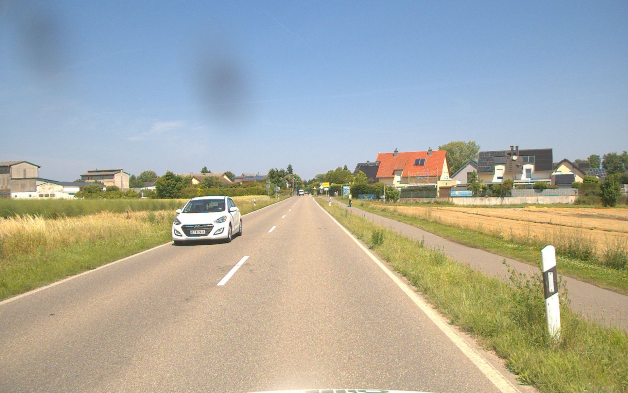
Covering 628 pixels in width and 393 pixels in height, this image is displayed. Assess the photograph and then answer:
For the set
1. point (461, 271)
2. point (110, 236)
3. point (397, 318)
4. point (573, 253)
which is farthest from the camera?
point (110, 236)

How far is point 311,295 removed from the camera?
791 cm

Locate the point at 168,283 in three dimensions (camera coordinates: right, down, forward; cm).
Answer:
(-259, 149, 910)

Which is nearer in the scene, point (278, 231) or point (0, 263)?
point (0, 263)

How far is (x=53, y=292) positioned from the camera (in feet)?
28.5

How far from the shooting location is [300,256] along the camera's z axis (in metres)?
12.7

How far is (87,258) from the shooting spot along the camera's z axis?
12.2m

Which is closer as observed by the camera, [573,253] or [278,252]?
[278,252]

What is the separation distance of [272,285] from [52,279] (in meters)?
4.28

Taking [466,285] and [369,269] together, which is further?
[369,269]

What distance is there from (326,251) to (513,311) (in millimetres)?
8095

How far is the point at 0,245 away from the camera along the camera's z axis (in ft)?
39.1

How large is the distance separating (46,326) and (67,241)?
30.0 feet

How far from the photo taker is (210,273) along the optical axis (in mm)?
10078

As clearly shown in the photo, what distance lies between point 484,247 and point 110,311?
14.7 m

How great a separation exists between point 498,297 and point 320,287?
9.33ft

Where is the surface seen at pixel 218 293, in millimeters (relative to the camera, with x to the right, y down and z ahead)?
(-1529, 1442, 7982)

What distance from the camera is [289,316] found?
259 inches

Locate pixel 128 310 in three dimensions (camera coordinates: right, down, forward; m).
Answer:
(-2.53, 1.48, 7.02)

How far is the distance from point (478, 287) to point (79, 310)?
18.7ft

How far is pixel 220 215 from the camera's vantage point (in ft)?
56.9

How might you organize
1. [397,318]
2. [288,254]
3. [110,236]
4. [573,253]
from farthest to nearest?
1. [110,236]
2. [573,253]
3. [288,254]
4. [397,318]

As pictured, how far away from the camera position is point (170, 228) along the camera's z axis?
71.6ft
